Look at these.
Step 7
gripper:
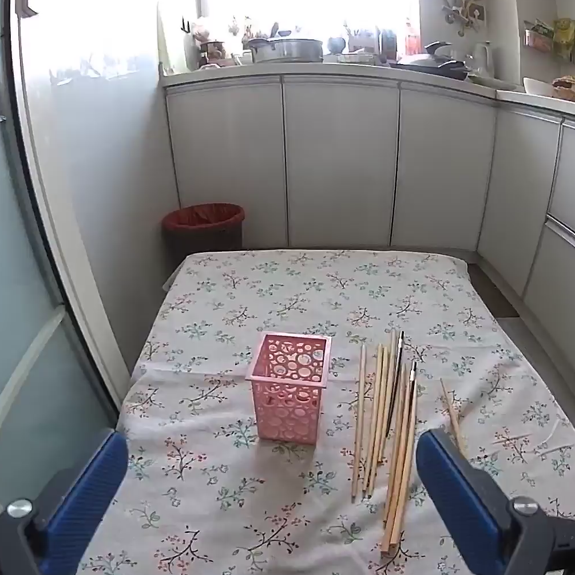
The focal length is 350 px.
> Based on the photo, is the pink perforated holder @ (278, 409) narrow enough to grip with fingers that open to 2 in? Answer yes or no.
No.
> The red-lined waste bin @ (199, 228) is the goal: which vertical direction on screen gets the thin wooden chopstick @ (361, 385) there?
up
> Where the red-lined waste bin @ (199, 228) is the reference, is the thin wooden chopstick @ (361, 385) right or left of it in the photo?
right
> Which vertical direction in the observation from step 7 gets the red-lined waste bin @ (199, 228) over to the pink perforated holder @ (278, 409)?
down
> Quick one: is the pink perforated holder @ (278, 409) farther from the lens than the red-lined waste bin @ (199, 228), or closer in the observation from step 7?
closer
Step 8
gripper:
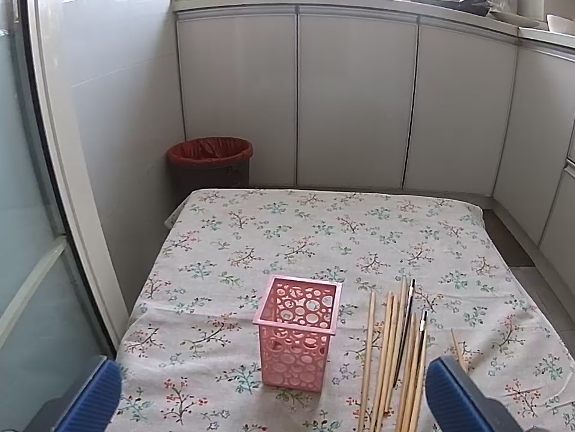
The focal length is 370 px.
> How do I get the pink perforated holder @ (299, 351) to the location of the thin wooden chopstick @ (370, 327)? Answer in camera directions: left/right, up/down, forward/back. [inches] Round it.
4 to the right, then 0 up, then 4 forward
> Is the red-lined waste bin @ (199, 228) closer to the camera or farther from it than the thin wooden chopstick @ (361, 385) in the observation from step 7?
farther
